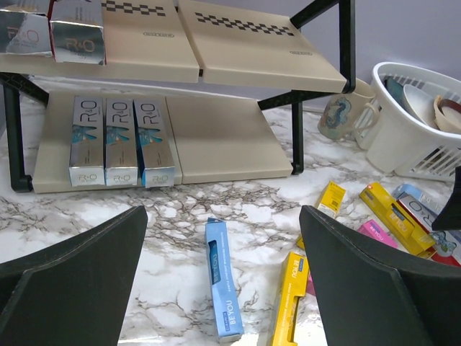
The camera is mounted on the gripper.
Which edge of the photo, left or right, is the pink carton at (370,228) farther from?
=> left
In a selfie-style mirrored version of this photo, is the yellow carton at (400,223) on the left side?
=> yes
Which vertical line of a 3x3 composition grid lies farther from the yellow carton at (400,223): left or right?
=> left
